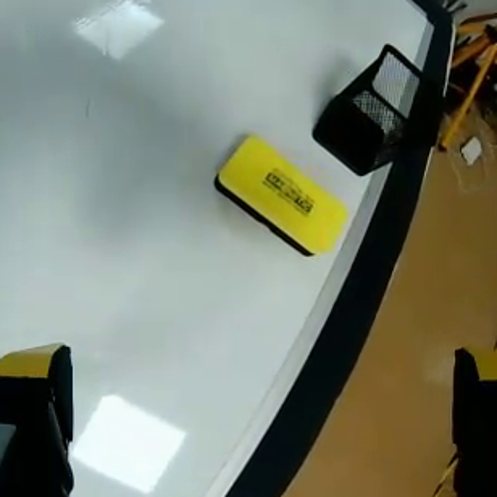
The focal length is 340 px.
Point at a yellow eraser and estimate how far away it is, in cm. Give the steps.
Position in the image: (263, 183)
Endpoints: (231, 158), (337, 237)
Size in the image = √((337 - 231)² + (237 - 158)²) = 132 px
Actual size ≈ 10.9 cm
Depth = focal length × actual size / size in the image = 340 × 10.9 / 132 = 28.1 cm
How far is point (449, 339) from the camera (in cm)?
134.1
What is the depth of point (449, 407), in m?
1.250
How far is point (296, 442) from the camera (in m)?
0.248
